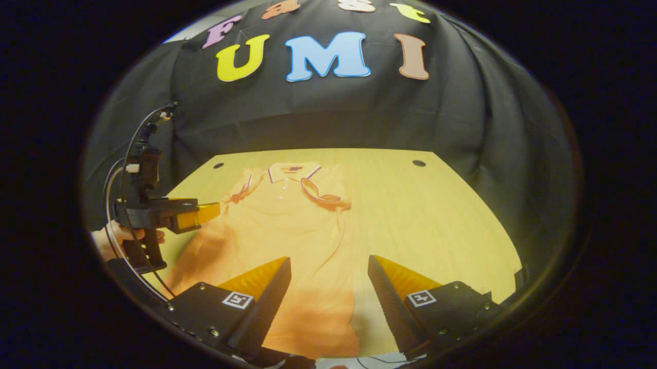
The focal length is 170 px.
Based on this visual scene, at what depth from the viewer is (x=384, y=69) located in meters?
0.466

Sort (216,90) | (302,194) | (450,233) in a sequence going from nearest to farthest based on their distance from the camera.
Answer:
(450,233)
(302,194)
(216,90)

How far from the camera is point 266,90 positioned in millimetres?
548

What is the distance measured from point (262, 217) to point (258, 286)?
0.268 metres

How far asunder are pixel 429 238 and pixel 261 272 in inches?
12.01

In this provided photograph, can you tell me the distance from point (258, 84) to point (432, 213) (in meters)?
0.826

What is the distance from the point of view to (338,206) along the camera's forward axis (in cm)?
35.3

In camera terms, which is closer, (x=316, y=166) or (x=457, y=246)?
(x=457, y=246)

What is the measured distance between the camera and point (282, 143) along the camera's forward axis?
0.693m

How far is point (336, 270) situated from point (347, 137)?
0.595m

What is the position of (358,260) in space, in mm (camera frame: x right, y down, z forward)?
(50, 136, 250)

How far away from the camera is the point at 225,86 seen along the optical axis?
0.505m

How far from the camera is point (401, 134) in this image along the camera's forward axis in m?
0.643

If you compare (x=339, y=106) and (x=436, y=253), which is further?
(x=339, y=106)

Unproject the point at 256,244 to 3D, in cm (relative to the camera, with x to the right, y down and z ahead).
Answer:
(-13.6, 12.0, 27.3)

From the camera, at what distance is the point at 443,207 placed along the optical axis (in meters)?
0.341

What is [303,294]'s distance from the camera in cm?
19.5

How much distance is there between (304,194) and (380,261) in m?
0.302

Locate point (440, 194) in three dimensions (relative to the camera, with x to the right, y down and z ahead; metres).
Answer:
(0.310, 0.018, 0.382)

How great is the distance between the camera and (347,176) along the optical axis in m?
0.482

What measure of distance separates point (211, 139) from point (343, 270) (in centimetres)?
89.2

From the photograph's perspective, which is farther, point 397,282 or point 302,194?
point 302,194

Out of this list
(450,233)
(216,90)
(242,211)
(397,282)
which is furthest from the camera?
(216,90)
